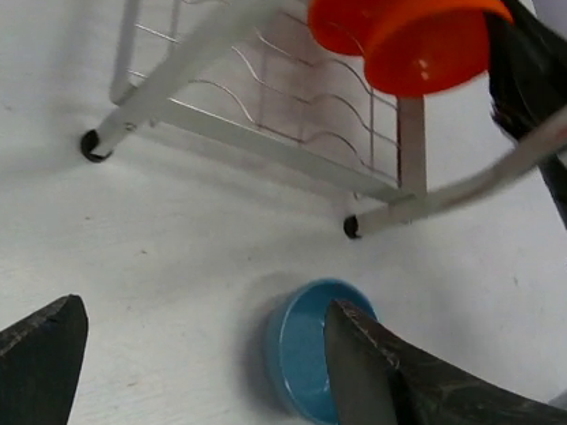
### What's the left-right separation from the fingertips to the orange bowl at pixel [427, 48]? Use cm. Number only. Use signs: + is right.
16.6

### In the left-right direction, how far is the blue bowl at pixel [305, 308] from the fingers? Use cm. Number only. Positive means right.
7.5

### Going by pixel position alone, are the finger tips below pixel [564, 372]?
no

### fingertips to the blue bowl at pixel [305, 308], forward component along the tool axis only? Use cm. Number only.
16.7

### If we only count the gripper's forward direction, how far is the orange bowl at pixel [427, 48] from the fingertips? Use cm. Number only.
31.2

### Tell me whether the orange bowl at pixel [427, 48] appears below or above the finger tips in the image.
above

